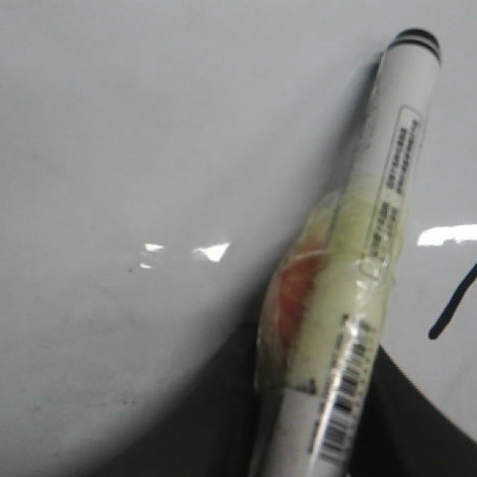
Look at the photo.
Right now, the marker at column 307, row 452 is 3.3 centimeters from the gripper tips.
